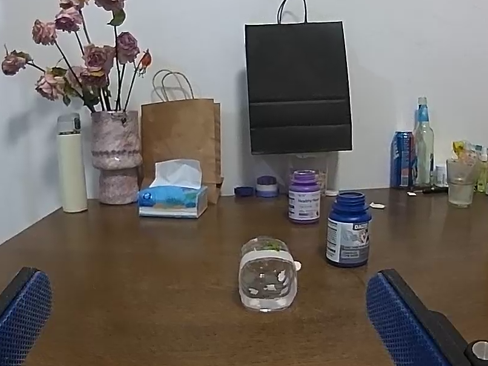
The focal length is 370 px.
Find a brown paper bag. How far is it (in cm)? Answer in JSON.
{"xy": [178, 128], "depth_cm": 94.1}
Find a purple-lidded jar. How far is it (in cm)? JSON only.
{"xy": [306, 190], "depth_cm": 69.6}
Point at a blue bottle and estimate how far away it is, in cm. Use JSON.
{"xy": [349, 217], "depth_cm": 47.2}
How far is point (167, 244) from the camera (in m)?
0.61
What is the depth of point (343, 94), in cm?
85.5
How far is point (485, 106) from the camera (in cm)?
98.6
